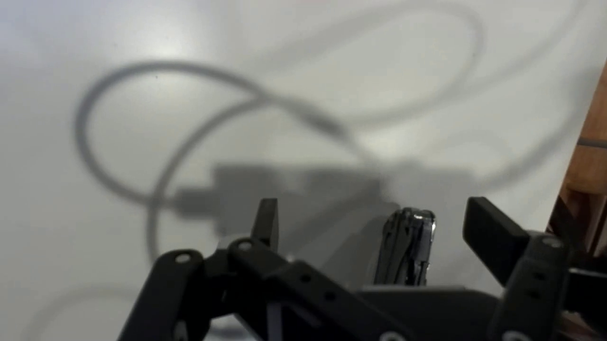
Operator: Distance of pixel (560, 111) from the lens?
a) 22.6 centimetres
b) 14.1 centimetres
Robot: a) 22.6 centimetres
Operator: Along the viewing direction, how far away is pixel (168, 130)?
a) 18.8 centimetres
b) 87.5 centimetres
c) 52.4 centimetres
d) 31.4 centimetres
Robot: a) 18.8 centimetres
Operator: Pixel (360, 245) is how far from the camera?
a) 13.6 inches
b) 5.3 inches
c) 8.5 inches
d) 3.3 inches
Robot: c) 8.5 inches
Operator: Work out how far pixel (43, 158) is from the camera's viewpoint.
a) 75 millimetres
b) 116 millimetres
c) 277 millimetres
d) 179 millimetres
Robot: d) 179 millimetres
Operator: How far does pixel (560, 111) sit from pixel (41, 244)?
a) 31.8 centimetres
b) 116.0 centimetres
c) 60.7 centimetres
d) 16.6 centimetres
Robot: a) 31.8 centimetres
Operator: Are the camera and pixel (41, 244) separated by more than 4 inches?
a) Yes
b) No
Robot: a) Yes
